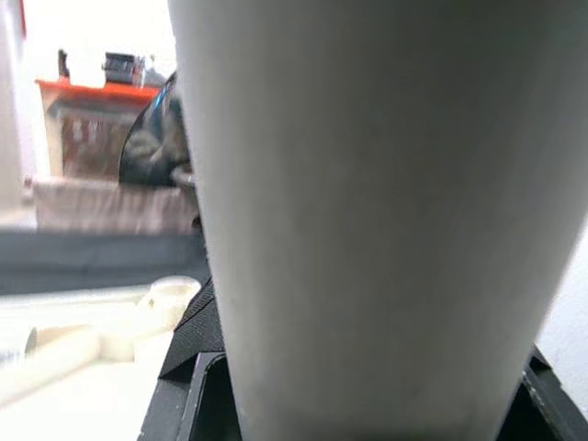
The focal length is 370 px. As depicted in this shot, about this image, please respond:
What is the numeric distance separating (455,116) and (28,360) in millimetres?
337

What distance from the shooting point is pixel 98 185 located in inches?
37.15

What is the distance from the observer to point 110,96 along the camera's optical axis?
0.938 metres

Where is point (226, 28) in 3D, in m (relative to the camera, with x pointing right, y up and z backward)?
(-0.007, 0.019, -0.038)

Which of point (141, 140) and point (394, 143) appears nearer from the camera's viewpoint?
point (394, 143)

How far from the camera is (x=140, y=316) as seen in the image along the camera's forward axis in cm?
34.8

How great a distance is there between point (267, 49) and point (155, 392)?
0.184ft

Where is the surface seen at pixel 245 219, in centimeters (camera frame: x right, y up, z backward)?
(-0.6, -0.1, -4.7)

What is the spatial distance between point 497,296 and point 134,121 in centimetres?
103.1

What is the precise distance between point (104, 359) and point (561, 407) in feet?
1.063

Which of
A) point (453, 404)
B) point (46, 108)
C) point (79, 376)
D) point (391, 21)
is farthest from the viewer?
point (46, 108)

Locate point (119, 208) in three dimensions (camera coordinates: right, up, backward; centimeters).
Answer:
(-45.3, 1.6, -95.9)

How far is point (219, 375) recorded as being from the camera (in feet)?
0.209

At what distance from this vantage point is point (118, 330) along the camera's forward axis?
1.069 ft

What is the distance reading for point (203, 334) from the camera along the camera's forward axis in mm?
67

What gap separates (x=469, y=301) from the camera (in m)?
0.046

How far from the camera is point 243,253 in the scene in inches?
1.94

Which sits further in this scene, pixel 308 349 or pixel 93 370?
pixel 93 370

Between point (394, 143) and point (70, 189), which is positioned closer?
point (394, 143)

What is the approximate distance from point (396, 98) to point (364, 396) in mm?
41

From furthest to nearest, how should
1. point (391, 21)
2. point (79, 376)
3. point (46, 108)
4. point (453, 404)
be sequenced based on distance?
1. point (46, 108)
2. point (79, 376)
3. point (453, 404)
4. point (391, 21)

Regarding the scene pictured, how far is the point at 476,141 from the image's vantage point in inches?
1.49

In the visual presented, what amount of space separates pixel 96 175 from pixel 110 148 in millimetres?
78
